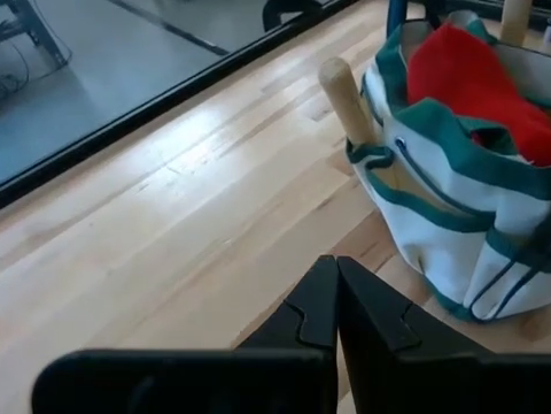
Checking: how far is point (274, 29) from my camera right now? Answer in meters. It's roughly 0.591 meters from the lens.
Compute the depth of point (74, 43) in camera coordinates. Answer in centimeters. Roughly 303.3 centimeters from the viewpoint.
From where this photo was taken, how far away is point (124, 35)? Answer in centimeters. Roughly 302.9 centimeters.
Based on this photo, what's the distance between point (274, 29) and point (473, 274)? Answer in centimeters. Around 50.5 centimeters.
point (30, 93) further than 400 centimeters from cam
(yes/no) no
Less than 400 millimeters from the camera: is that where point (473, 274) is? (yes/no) yes
